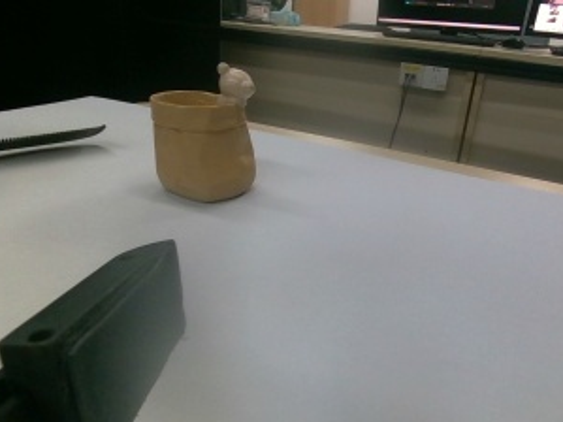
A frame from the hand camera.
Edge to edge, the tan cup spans 7.6 cm.
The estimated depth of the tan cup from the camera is 31.6 cm.
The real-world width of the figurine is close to 2.6 cm.
